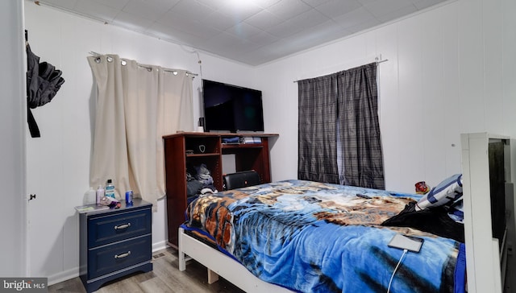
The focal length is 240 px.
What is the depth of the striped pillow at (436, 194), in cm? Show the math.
Edge pixels: (415, 207), (462, 184)
Actual span ≈ 29.4 cm
Apparent span = √((462 - 415)² + (207 - 184)²) = 52 px
Depth = focal length × actual span / apparent span = 240 × 29.4 / 52 = 135.7 cm
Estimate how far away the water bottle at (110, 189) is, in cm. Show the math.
Edge pixels: (109, 179), (111, 197)
Actual span ≈ 19.5 cm
Apparent span = √((111 - 109)² + (197 - 179)²) = 18 px
Depth = focal length × actual span / apparent span = 240 × 19.5 / 18 = 260.0 cm
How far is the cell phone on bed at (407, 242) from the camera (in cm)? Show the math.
Edge pixels: (390, 240), (421, 246)
Actual span ≈ 14.8 cm
Apparent span = √((421 - 390)² + (246 - 240)²) = 32 px
Depth = focal length × actual span / apparent span = 240 × 14.8 / 32 = 111.0 cm
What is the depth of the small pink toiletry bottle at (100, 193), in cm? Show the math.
Edge pixels: (99, 185), (99, 204)
Actual span ≈ 18.7 cm
Apparent span = 204 - 185 = 19 px
Depth = focal length × actual span / apparent span = 240 × 18.7 / 19 = 236.2 cm
